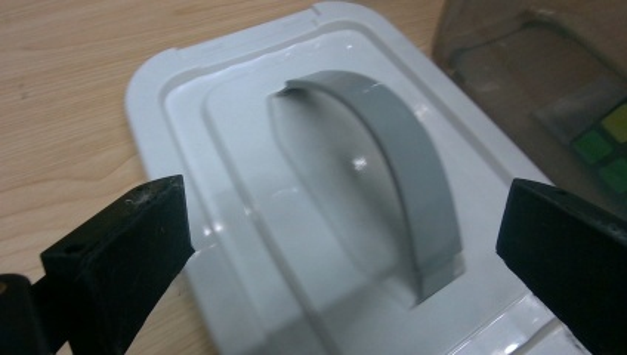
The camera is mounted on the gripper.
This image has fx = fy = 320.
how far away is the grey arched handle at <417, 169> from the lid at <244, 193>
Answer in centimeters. 8.3 cm
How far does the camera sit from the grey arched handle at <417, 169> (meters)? 0.118 m
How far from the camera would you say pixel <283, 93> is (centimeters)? 18.3 cm
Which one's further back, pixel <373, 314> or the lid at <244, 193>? The lid at <244, 193>
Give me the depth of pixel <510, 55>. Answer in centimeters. 22.0 cm
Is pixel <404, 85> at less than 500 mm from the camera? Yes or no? Yes
